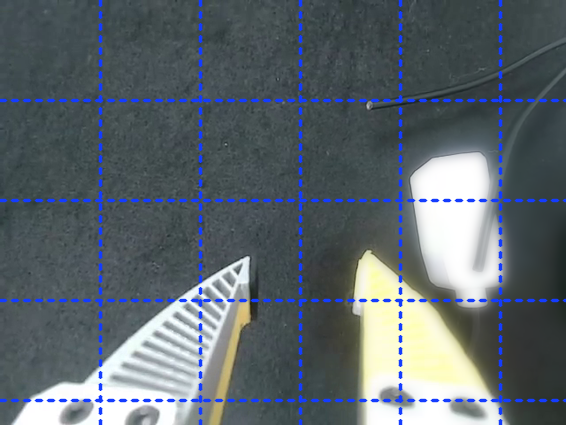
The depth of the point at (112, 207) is 0.175 m.
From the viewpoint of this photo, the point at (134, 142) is 0.179 m away.
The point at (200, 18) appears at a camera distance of 0.188 m.
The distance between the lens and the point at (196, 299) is 0.106 m.
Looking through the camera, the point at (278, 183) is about 0.175 m away.
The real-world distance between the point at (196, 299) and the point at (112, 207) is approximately 0.088 m.
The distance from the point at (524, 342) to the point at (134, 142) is 0.184 m.
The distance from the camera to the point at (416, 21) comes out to 0.185 m.
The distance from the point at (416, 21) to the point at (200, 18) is 0.100 m.
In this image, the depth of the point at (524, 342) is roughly 0.163 m.
